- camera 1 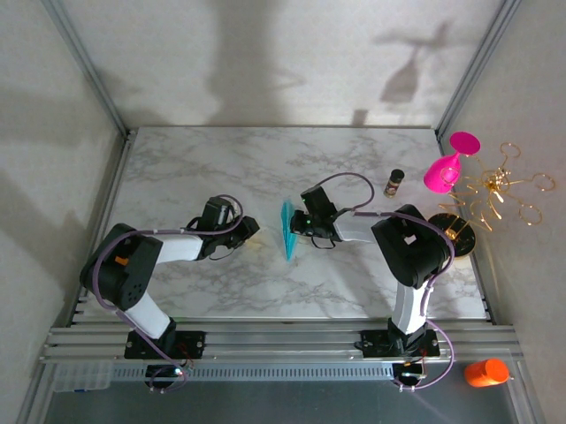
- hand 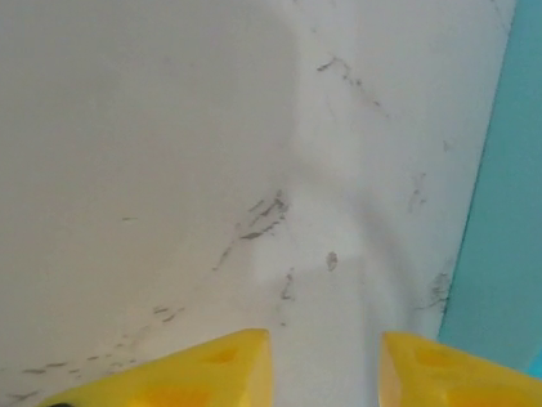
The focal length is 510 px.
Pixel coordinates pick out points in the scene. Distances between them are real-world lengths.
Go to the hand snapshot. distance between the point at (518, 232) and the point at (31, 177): 13 cm
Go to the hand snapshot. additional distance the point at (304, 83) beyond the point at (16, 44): 4 cm
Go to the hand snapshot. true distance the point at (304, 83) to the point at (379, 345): 8 cm
